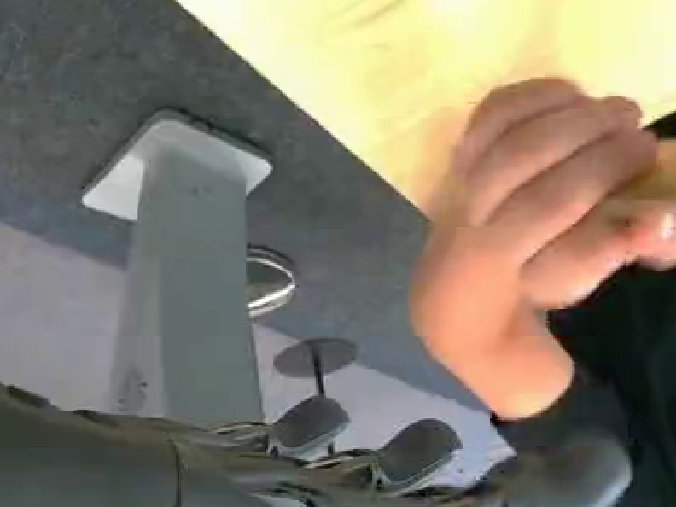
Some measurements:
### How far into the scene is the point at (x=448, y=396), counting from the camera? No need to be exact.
329 centimeters, roughly.

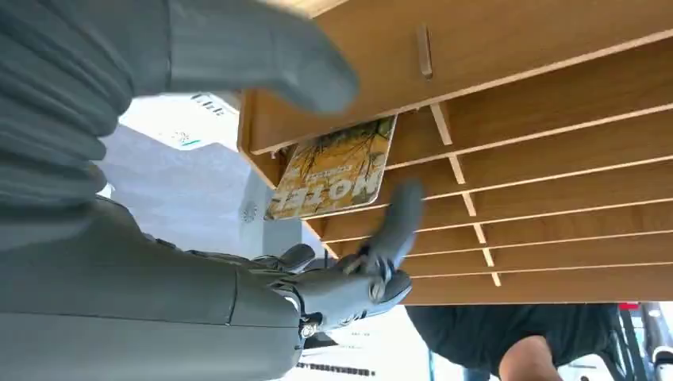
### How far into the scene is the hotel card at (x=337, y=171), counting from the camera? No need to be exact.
14 centimeters, roughly.

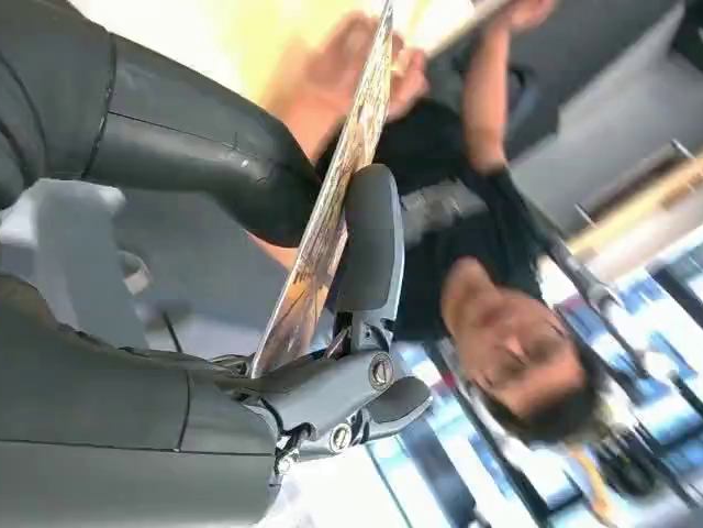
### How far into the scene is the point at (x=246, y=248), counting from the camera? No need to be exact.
240 centimeters, roughly.

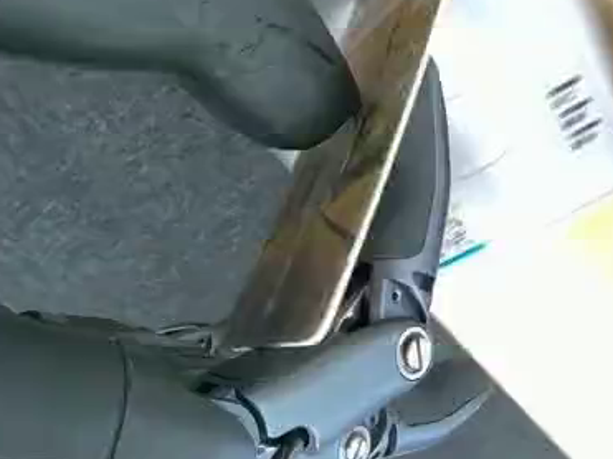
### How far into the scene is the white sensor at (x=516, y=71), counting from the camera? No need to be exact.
18 centimeters, roughly.

